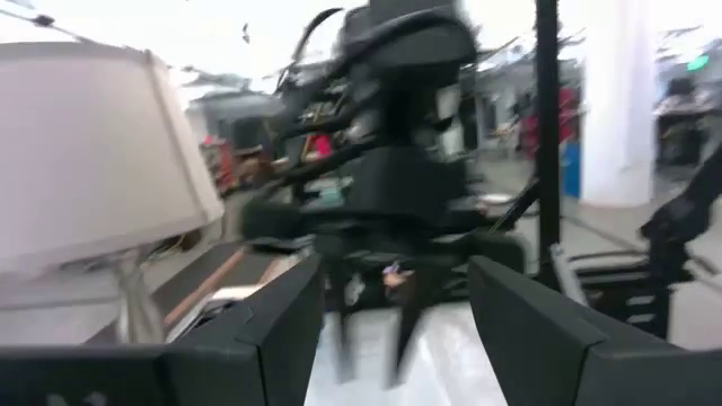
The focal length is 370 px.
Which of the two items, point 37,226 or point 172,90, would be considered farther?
point 172,90

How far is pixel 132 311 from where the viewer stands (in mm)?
466

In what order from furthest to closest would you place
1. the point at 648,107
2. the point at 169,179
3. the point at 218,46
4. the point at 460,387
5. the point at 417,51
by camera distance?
the point at 218,46 > the point at 648,107 > the point at 460,387 > the point at 169,179 > the point at 417,51

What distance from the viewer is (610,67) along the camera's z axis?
317.9 centimetres

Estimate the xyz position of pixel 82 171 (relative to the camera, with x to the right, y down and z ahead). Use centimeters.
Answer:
(-27.7, -3.4, 35.5)

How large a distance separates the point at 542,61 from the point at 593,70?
10.733ft

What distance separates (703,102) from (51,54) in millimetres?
5063

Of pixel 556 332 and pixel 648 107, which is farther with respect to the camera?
pixel 648 107

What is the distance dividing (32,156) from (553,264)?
31.52 inches

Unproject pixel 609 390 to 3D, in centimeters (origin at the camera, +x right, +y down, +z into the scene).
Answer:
(3.6, 2.7, 5.3)

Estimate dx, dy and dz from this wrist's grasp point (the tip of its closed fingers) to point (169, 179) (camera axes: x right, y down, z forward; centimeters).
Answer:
(-22.6, -4.8, 29.4)

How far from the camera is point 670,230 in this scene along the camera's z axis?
2.298 feet

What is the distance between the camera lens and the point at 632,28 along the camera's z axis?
3058 millimetres

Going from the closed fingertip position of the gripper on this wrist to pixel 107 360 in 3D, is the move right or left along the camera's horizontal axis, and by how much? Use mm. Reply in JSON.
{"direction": "left", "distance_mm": 35}

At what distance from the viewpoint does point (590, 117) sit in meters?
3.353

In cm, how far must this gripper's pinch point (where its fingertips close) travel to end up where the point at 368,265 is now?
10.9

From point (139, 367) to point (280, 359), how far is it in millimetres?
36

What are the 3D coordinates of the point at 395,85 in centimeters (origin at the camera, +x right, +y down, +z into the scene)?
(1.6, -6.3, 18.8)

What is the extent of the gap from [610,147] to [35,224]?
402.8cm

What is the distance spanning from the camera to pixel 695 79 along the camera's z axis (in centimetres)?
364.3

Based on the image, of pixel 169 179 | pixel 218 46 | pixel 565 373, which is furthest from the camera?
pixel 218 46

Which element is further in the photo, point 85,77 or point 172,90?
point 172,90

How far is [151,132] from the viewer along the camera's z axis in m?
0.397

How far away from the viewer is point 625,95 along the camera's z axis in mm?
3193

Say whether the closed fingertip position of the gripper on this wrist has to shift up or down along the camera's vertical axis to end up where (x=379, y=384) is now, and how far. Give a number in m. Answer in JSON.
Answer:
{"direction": "down", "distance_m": 0.218}

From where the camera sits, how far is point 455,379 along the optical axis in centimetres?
49.8
